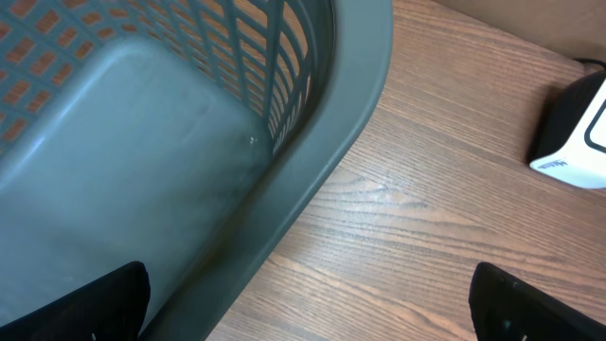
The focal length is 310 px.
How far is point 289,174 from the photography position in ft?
0.31

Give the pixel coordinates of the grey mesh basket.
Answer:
(322, 170)

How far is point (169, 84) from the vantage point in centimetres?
36.1

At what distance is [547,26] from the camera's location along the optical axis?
1.243ft

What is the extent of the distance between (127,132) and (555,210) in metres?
0.54

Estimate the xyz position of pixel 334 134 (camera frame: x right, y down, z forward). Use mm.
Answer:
(9, -11, 95)

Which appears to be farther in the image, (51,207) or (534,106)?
(534,106)

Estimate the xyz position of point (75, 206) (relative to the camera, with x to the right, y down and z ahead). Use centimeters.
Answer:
(-26.0, 4.0, 34.6)

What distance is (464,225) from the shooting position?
38.3cm

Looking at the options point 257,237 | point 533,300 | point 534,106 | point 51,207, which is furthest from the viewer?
point 534,106

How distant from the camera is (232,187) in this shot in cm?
35.8

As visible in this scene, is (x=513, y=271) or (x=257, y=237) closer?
(x=257, y=237)

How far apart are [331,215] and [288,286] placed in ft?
0.32

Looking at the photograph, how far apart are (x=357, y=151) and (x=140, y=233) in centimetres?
27.3

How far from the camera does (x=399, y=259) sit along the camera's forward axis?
37.4 cm

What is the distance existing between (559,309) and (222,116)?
0.35m

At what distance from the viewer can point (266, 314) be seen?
359mm

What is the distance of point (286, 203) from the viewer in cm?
9.3
